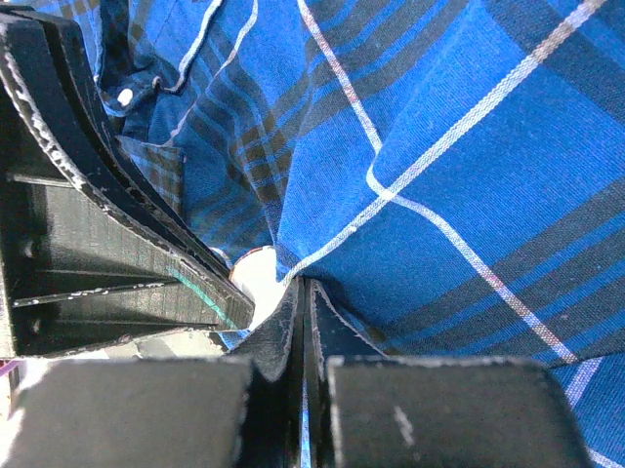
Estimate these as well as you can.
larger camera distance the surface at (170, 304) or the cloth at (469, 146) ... the surface at (170, 304)
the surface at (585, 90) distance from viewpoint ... 7.8 centimetres
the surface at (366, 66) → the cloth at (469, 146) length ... 4.5 centimetres
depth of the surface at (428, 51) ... 10.7 centimetres
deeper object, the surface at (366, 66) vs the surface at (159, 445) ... the surface at (366, 66)
